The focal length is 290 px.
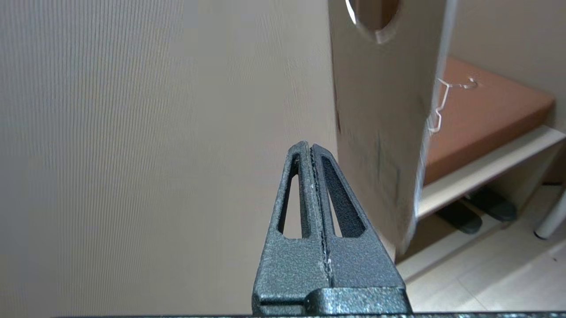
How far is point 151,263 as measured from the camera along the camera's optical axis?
23.3 cm

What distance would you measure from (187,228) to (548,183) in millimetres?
1410

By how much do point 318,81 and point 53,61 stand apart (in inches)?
6.08

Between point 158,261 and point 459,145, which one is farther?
point 459,145

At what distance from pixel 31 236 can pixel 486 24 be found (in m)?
1.062

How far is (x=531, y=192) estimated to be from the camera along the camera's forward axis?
892 millimetres

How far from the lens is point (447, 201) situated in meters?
0.665

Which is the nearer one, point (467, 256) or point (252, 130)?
point (252, 130)

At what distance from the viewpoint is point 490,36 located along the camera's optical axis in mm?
803

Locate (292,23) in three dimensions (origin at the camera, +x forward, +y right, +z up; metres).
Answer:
(0.177, 0.008, 0.087)

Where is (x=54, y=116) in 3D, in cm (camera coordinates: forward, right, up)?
(14.7, -11.4, 2.4)

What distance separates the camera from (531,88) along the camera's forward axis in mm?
752

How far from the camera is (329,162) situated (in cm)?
10.9

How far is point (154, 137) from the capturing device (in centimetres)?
17.7

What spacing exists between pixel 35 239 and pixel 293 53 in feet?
0.653

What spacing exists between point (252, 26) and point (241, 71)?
27 mm

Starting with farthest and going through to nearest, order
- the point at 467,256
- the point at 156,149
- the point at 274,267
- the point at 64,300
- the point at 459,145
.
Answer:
the point at 467,256 → the point at 459,145 → the point at 64,300 → the point at 156,149 → the point at 274,267

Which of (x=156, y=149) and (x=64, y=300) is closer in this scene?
(x=156, y=149)

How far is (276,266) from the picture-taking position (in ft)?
0.231

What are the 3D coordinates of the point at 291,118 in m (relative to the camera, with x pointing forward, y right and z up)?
(0.217, 0.010, 0.034)

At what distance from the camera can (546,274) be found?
2.922ft

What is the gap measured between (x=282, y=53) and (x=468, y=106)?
749 millimetres

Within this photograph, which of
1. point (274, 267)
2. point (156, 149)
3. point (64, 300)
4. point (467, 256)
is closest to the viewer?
point (274, 267)
